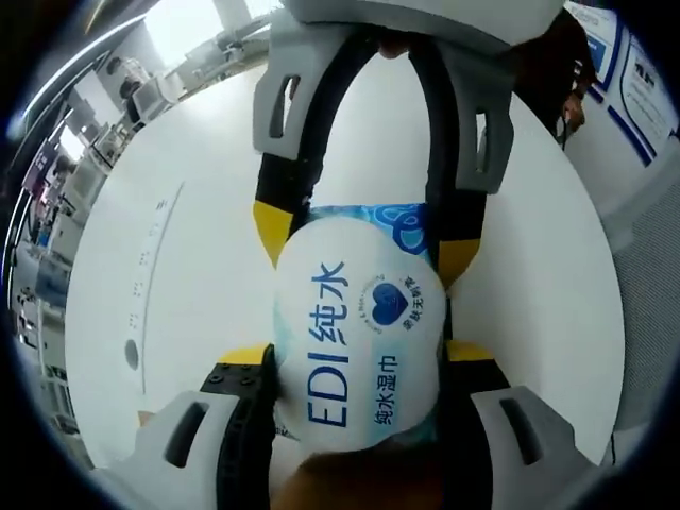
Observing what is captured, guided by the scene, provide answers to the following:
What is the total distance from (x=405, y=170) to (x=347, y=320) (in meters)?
0.165

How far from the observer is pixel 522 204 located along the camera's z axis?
17.3cm

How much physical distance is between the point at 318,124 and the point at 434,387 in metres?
0.116

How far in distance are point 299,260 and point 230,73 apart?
3670 mm

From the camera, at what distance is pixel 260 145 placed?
80 millimetres

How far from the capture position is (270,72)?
64mm

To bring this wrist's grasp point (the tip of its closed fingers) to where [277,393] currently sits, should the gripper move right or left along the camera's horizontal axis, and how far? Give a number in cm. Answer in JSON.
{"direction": "left", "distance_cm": 3.0}

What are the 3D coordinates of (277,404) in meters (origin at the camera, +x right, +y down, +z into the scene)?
(-0.033, 0.073, 0.081)

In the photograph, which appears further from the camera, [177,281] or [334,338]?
[177,281]

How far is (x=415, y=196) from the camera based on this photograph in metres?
0.189

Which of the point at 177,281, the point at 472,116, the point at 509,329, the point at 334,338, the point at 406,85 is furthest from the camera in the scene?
the point at 406,85

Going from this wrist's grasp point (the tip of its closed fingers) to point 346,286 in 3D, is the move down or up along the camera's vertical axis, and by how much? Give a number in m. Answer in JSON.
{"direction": "up", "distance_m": 0.035}

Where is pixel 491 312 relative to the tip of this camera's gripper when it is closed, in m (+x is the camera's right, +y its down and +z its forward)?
(0.109, 0.000, 0.015)

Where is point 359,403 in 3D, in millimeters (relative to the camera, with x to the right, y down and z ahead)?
(4, 63, 74)

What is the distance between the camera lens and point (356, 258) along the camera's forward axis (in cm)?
8.8

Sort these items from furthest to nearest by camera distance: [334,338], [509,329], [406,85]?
[406,85]
[509,329]
[334,338]

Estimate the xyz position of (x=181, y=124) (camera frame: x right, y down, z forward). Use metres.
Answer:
(-0.394, -0.284, 0.358)

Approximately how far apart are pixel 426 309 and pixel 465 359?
0.100 feet

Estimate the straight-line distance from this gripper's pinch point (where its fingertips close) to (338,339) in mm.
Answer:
45

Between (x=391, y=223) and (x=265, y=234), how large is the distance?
0.061 m

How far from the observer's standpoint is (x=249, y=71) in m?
0.427

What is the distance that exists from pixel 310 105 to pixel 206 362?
0.665ft

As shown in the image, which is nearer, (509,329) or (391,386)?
(391,386)

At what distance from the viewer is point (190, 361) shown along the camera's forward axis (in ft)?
0.484

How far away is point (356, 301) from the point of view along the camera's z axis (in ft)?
0.275

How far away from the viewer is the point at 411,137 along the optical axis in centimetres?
22.1

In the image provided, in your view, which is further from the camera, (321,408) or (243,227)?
(243,227)
